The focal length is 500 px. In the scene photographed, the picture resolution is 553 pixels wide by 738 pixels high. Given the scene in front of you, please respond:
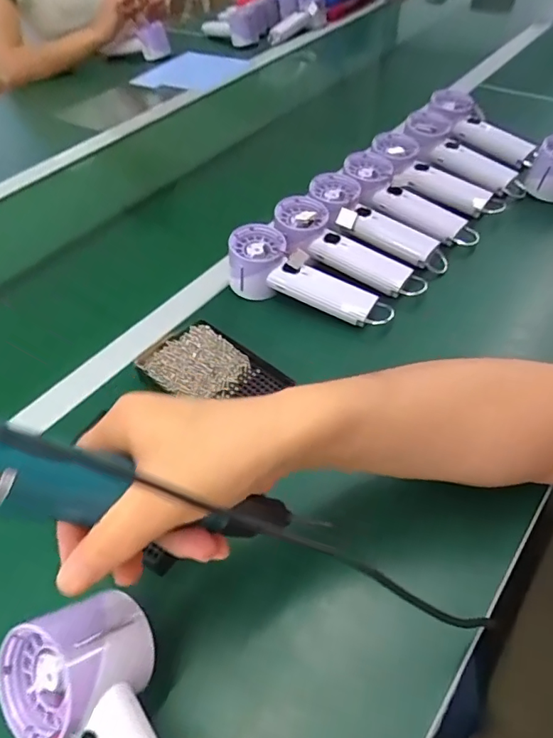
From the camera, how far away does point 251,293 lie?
57.3cm

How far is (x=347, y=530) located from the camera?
41.8 cm

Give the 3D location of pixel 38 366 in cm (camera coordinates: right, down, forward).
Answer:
(-47.2, -0.5, 98.6)

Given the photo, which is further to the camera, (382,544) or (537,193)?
(537,193)

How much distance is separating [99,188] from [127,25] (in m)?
0.408

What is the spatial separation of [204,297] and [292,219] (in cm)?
14.2

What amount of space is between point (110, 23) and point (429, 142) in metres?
0.868

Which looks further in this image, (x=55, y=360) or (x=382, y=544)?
(x=55, y=360)

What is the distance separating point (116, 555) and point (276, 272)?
1.232 ft

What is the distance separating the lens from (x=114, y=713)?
0.862ft

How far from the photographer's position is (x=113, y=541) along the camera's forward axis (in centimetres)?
23.9

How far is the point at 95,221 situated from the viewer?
1.312 metres

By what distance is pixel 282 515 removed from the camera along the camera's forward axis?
321 millimetres

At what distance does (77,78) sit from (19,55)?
135mm

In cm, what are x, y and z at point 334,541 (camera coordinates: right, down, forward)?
(4.8, 14.3, 41.5)

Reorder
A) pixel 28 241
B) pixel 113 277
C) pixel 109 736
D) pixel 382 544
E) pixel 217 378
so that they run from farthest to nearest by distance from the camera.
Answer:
pixel 28 241 → pixel 113 277 → pixel 217 378 → pixel 382 544 → pixel 109 736

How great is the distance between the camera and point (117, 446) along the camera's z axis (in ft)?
0.840

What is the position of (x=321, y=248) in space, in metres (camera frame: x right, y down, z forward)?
(0.053, -0.141, 0.584)

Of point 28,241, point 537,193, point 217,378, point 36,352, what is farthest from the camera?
point 28,241

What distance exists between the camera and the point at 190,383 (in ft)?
1.572

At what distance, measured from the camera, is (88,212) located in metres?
1.285

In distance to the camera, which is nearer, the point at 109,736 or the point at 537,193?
the point at 109,736

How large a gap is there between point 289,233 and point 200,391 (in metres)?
0.220
